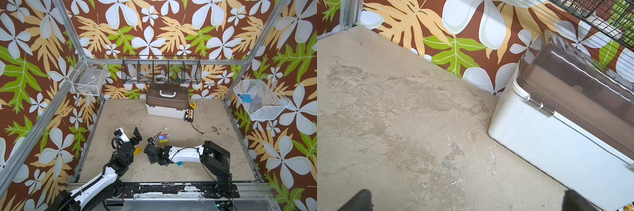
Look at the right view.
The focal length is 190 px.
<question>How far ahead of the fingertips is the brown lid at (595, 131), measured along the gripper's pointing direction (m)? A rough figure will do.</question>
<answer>About 0.21m along the axis.</answer>
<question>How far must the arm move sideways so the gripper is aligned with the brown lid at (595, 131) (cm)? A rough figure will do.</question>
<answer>About 23cm to the right, I think.</answer>
